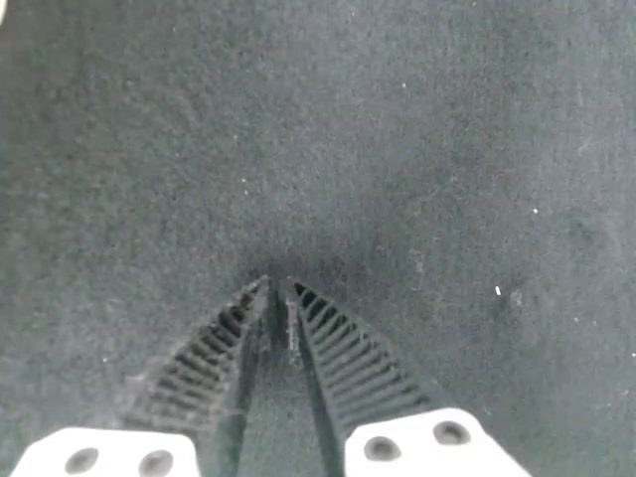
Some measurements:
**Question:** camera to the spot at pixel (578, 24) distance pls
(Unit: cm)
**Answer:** Approximately 15.0cm.

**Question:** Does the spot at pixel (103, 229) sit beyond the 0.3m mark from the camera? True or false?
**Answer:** False.

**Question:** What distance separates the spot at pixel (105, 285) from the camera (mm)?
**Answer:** Approximately 125mm.

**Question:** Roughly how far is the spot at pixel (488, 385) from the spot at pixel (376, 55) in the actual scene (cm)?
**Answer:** Approximately 11.2cm.

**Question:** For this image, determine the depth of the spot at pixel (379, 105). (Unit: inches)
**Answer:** Approximately 5.4in.

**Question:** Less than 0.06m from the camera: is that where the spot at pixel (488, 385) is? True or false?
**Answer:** False.

